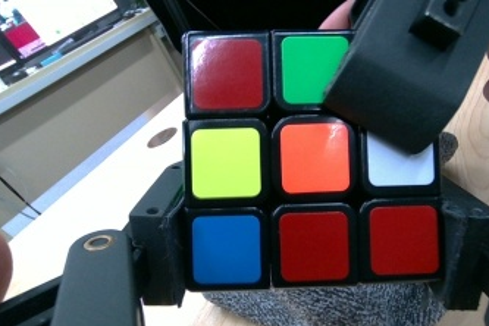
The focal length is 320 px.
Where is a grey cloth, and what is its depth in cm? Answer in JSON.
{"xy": [335, 316], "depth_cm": 14.6}
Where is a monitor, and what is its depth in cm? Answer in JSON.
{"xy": [19, 22], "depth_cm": 157.1}
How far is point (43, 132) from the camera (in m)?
1.349
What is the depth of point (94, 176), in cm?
44.6
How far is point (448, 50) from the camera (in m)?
0.062
